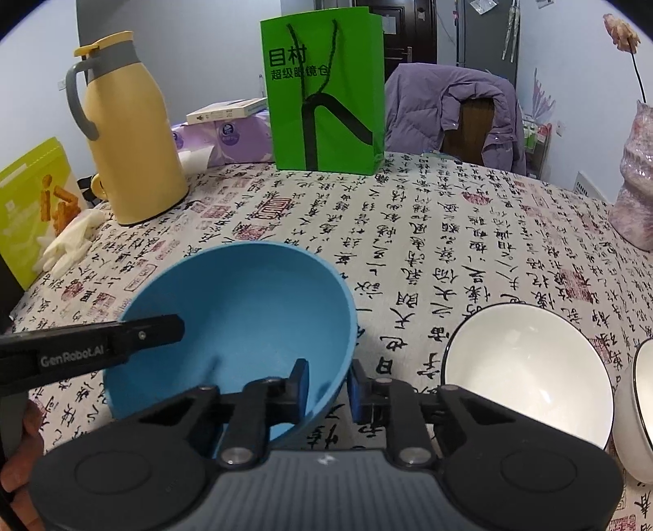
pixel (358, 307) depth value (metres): 0.26
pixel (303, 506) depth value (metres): 0.04
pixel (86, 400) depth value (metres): 0.20
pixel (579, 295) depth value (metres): 0.25
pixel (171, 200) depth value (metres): 0.43
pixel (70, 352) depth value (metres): 0.09
